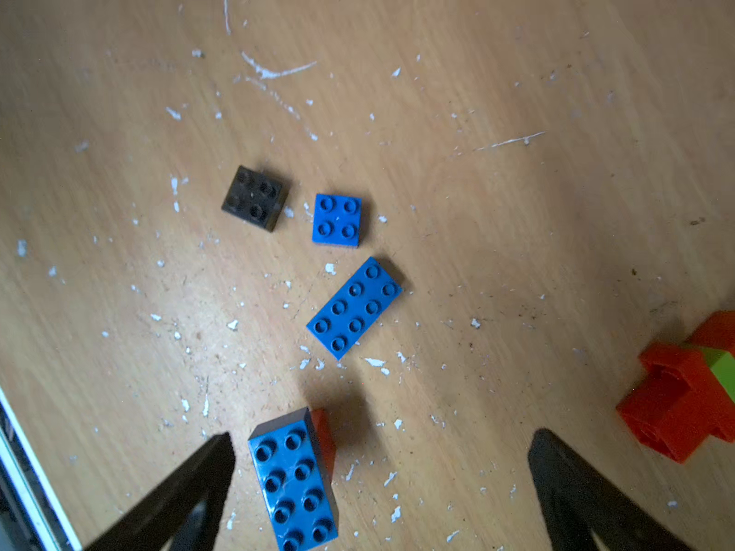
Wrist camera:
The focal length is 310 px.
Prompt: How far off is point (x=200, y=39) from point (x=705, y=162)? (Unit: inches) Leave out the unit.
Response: 16.0

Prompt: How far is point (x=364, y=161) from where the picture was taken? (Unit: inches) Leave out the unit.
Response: 9.1

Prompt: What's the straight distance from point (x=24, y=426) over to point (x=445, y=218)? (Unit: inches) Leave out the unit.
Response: 12.8

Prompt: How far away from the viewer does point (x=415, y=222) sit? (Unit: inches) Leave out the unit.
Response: 9.1

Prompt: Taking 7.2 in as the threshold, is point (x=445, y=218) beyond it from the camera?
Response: Yes

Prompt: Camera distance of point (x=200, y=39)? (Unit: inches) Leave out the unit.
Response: 8.9

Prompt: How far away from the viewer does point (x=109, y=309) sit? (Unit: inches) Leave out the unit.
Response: 8.7

